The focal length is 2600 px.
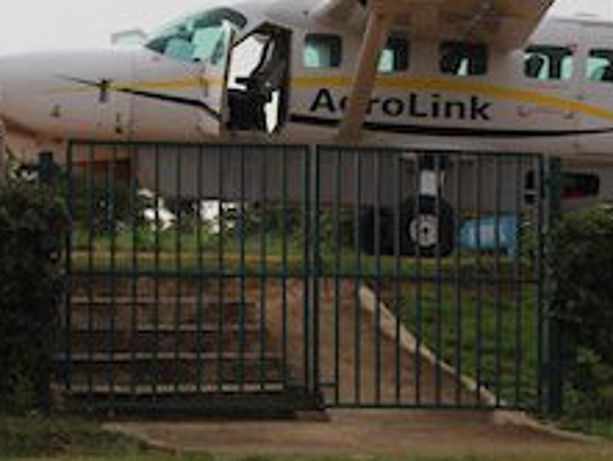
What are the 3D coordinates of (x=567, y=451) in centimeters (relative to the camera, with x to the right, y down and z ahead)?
(178, 150, 1778)

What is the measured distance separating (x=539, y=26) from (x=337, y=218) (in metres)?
9.19

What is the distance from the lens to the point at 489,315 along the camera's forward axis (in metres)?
24.7

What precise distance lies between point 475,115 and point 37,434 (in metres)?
12.1

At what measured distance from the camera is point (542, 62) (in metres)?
29.1

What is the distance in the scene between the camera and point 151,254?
21.6 m

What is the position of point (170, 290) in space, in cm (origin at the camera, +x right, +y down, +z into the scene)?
(-115, 50, 2195)

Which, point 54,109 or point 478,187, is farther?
point 54,109

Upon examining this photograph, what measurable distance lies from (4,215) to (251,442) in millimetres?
2444

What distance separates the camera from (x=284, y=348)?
66.0 ft

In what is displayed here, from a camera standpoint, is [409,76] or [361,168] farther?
[409,76]

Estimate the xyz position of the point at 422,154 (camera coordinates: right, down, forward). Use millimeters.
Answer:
(958, -627, 21399)

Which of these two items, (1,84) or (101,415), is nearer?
(101,415)

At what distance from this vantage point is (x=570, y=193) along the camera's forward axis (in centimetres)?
3112

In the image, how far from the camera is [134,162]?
20307mm

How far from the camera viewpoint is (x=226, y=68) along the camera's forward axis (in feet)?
88.3

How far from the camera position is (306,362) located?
20265 millimetres

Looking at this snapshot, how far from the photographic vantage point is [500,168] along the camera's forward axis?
21128mm

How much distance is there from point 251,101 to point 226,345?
23.4 feet

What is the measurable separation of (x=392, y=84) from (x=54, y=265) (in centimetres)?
975

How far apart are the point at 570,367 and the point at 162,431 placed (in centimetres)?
357
